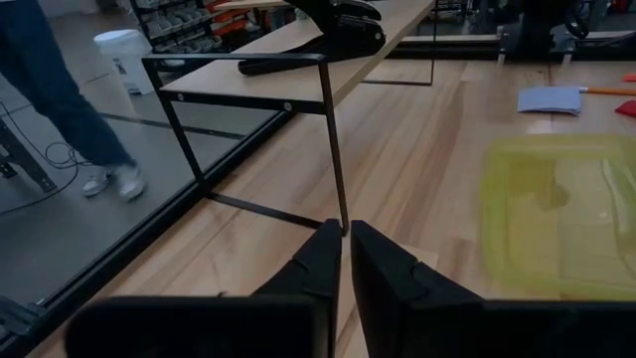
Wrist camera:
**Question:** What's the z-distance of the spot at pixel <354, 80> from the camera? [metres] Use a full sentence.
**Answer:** In camera coordinates, the spot at pixel <354, 80> has a depth of 0.289 metres.

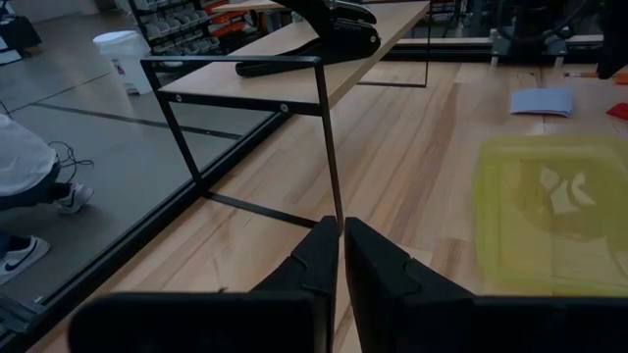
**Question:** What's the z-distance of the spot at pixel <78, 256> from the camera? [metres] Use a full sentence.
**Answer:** In camera coordinates, the spot at pixel <78, 256> has a depth of 1.375 metres.

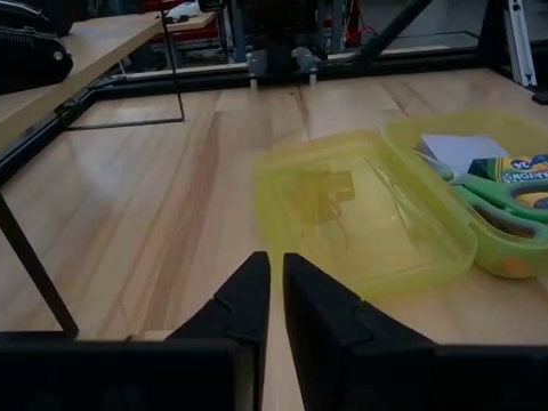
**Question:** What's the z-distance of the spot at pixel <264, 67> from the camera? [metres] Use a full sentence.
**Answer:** In camera coordinates, the spot at pixel <264, 67> has a depth of 0.682 metres.

